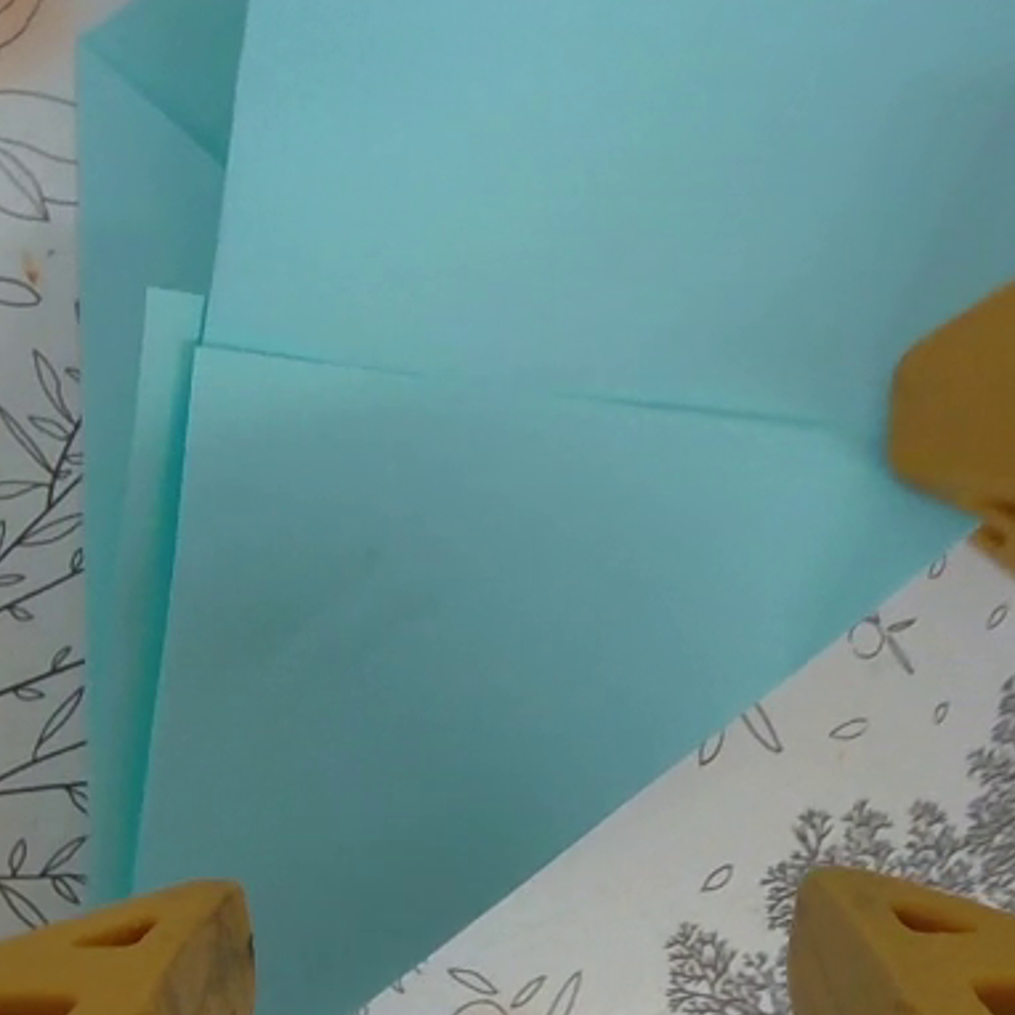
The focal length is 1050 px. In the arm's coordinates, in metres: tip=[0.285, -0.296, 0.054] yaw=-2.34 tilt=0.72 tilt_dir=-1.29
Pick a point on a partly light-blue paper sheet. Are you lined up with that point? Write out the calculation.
Partly light-blue paper sheet: pixel (673, 158)
Where the gripper would land if lowered vertically: (440, 891)
Error right in the picture ≈ 0.020 m
Error up in the picture ≈ 0.078 m
Picture right, in the arm's axes = (cos(yaw), sin(yaw)) = (cos(-2.34), sin(-2.34)) = (-0.696, -0.718)
Picture up, in the arm's axes = (-sin(yaw), cos(yaw)) = (0.718, -0.696)
Move = error right × picture right + error up × picture up = 0.020 × (-0.696, -0.718) + 0.078 × (0.718, -0.696) = (0.042, -0.069) m
New position = tip + move = (0.285, -0.296) + (0.042, -0.069) = (0.327, -0.365) m
Length of the move = √(0.042² + (-0.069)²) = 0.081 m
Lined up (within 0.02 m)? 0.081 ≥ 0.02, so no
